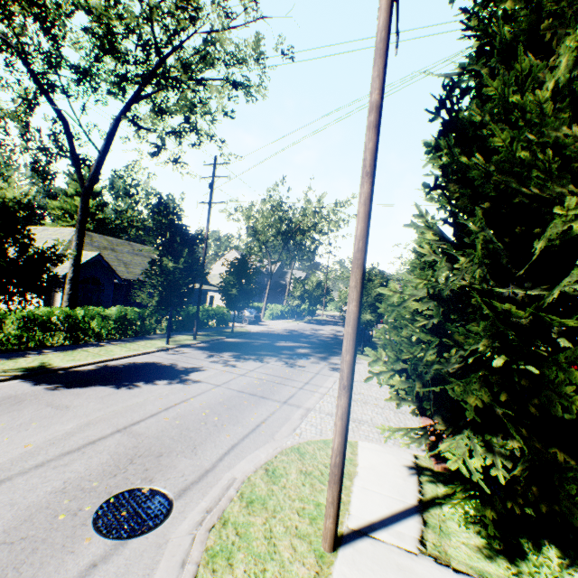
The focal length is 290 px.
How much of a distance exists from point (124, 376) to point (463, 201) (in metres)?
11.9

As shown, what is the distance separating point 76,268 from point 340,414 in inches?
737

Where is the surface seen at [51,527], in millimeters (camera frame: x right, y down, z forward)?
(-3406, 3419, 4137)

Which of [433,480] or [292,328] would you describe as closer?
[433,480]

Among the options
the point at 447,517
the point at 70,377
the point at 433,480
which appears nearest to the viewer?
the point at 447,517

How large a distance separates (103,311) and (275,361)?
960cm

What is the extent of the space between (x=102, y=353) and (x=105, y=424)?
7176mm

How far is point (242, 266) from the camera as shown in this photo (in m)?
22.9

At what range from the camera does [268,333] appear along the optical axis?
84.4 ft

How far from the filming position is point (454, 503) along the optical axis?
13.1 feet

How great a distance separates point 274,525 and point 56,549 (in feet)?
9.65

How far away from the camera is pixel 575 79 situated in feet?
13.3

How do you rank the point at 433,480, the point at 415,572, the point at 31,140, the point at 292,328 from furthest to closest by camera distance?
the point at 292,328, the point at 31,140, the point at 433,480, the point at 415,572

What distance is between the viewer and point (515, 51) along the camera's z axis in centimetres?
487

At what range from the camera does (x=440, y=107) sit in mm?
5203

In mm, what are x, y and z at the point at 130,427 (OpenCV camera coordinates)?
(-3927, 3435, 7160)

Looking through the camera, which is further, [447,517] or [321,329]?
[321,329]

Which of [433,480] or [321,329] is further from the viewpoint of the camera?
[321,329]

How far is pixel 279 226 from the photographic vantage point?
36.4m

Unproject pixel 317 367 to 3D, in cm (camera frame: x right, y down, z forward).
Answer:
(151, 416, 1538)

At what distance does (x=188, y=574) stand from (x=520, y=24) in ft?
31.7

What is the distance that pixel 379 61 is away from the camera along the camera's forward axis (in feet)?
14.0

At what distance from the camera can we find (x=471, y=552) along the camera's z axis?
14.9ft
